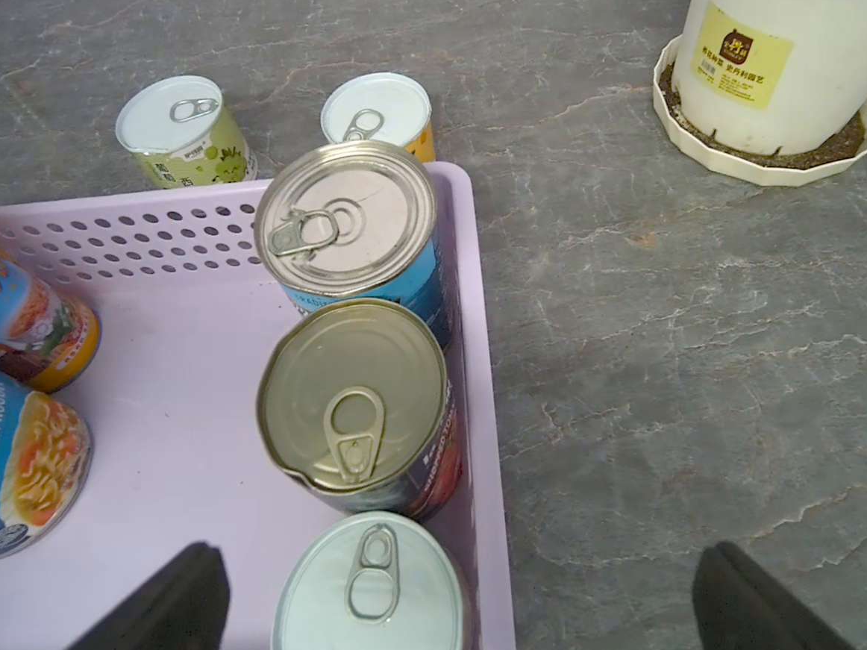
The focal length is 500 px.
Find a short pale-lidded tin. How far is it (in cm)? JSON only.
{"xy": [354, 393], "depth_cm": 19.5}
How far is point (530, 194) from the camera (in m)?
0.38
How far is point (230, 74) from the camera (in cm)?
47.6
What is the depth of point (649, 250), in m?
0.35
